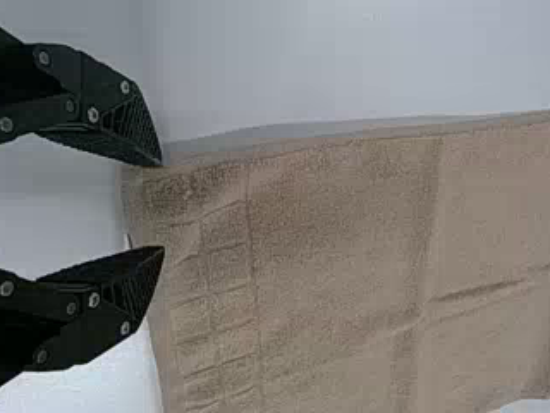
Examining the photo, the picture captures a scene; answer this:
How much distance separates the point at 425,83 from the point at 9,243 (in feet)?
0.913

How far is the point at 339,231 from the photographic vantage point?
273 millimetres

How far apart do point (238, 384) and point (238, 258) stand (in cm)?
10.6

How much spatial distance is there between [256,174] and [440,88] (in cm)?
14.9

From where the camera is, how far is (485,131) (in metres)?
0.289

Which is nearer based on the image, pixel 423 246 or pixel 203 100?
pixel 203 100

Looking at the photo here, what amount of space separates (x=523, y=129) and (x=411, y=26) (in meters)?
0.142

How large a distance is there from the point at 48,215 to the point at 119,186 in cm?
4.0

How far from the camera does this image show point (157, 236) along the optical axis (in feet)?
0.750

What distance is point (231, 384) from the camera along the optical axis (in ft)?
0.934

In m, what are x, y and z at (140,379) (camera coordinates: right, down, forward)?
(-0.093, 0.120, 0.262)

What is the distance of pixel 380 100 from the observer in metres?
0.253

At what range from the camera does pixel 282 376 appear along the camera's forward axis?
0.299 metres

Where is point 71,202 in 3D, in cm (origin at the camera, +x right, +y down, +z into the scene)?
(-11.3, -0.2, 21.2)

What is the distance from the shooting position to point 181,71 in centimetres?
21.0

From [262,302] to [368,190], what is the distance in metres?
0.112

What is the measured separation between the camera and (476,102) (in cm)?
27.8

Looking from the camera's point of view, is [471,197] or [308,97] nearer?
[308,97]

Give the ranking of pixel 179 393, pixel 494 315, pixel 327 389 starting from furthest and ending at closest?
pixel 494 315 → pixel 327 389 → pixel 179 393

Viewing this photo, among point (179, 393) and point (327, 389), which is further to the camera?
point (327, 389)

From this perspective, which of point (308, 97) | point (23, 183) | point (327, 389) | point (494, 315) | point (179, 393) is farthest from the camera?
point (494, 315)

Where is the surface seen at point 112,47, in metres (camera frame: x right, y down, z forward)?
(-0.084, -0.083, 0.196)

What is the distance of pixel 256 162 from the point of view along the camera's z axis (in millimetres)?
238
